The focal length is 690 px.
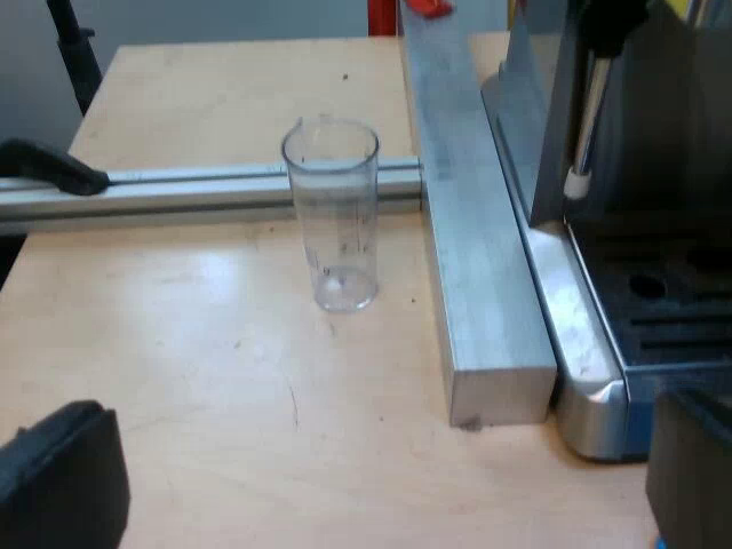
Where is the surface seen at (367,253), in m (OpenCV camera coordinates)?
(-0.004, -0.023, 0.404)

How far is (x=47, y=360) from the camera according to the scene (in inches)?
16.38

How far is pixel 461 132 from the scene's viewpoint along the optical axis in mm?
480

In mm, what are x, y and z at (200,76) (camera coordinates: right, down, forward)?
(-161, -200, 646)

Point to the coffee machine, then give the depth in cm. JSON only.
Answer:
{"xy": [641, 262], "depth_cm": 37.5}

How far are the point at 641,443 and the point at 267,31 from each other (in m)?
0.962

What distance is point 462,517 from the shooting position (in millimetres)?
337

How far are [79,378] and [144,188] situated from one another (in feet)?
0.483

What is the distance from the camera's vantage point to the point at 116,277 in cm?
46.3

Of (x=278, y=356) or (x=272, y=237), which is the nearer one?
(x=278, y=356)

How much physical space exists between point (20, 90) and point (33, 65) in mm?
60

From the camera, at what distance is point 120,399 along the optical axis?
394 mm

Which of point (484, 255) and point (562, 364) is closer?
point (562, 364)

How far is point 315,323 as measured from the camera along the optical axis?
427mm

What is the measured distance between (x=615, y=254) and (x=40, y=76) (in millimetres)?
1125

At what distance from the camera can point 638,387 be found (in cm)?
32.1

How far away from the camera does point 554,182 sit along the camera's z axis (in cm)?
38.3

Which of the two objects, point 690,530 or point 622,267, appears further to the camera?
point 622,267
